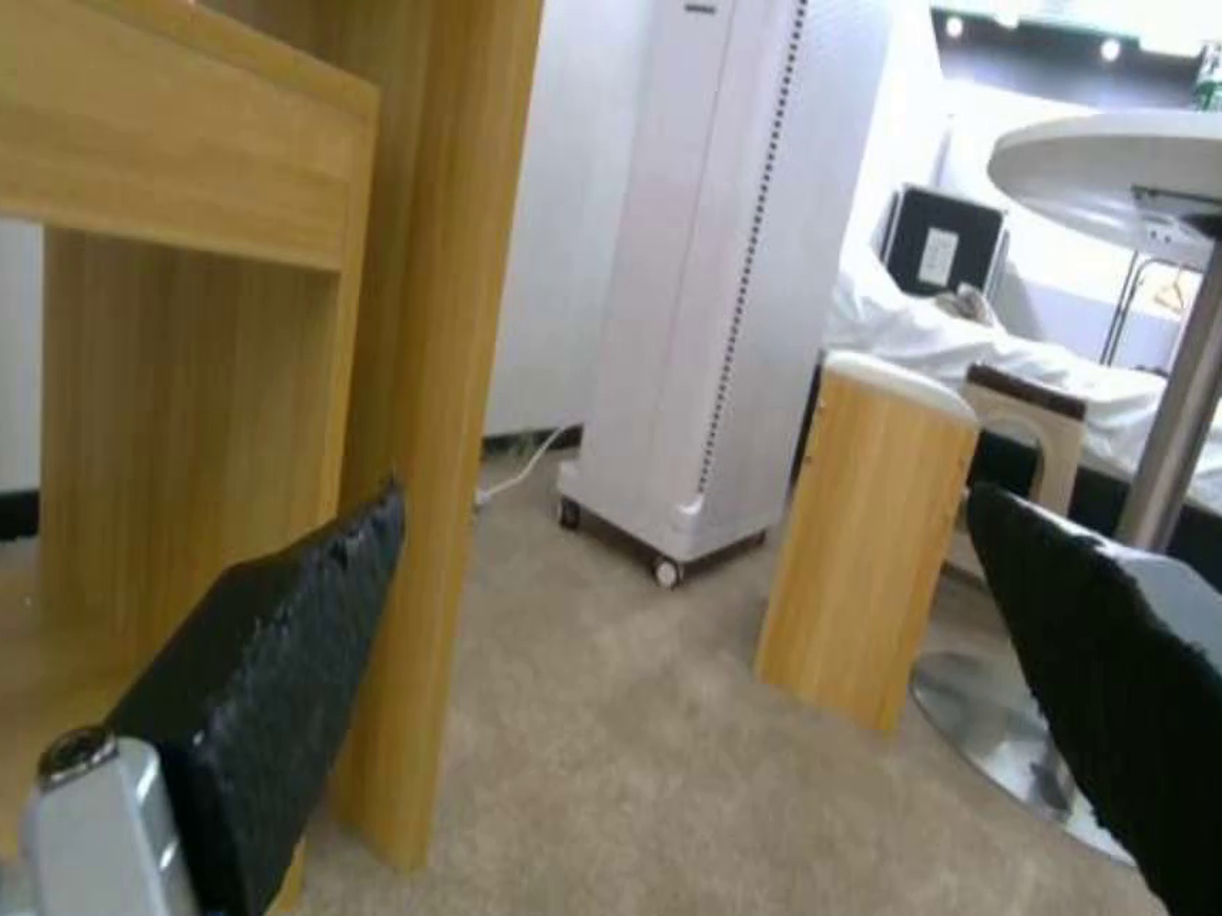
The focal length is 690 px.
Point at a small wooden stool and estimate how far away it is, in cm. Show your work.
Location: (890, 439)
Opposite edges: (791, 521), (942, 560)
Size in the image = sqrt((942 - 791)**2 + (560 - 521)**2) = 156 px
True size ~ 20.4 cm
Depth = focal length * true size / size in the image = 690 * 20.4 / 156 = 90.2 cm
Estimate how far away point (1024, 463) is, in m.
1.66
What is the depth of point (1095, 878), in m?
0.83
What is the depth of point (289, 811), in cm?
8.8
